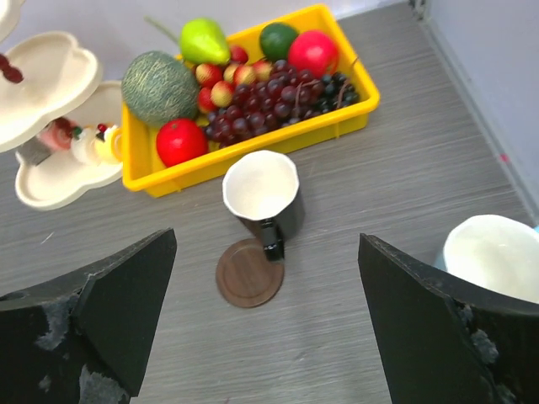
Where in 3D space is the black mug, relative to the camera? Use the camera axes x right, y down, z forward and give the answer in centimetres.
(-1.0, -1.9, 37.3)
